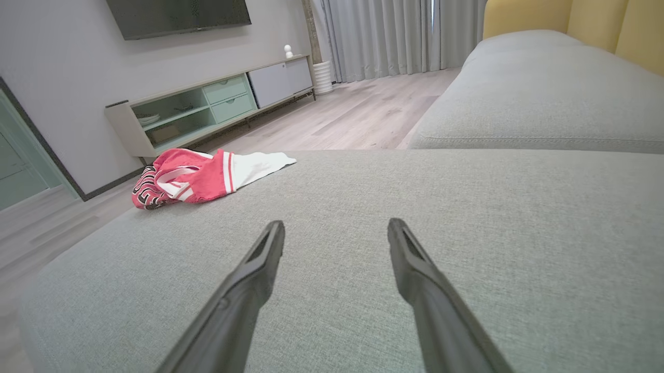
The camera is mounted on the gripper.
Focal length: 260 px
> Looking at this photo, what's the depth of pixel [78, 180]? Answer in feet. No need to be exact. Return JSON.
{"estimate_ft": 5}
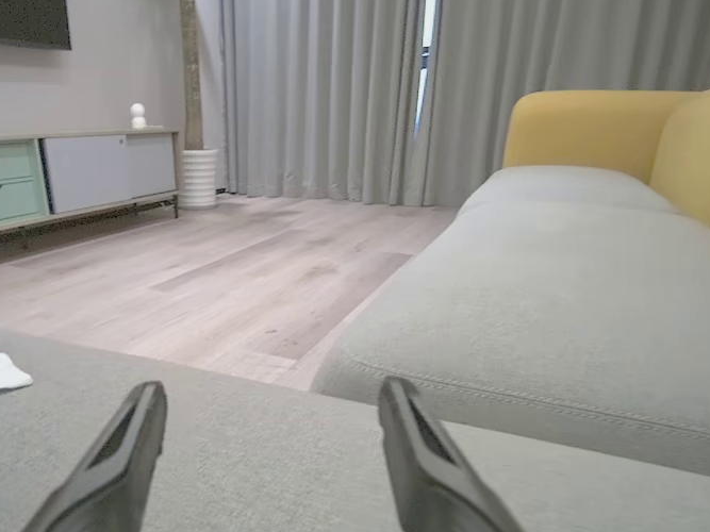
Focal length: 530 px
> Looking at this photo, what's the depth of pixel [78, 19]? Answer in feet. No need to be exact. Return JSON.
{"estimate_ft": 9}
